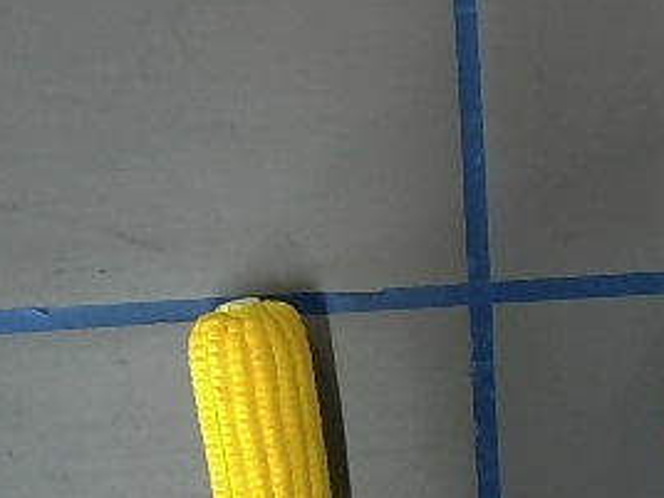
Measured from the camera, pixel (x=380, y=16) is 19.3 inches away.
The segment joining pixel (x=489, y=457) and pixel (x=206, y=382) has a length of 5.2 inches.
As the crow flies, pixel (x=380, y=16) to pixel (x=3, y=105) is 6.5 inches.
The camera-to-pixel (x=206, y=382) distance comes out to 18.3 inches.
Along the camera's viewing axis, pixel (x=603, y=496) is 19.8 inches out.
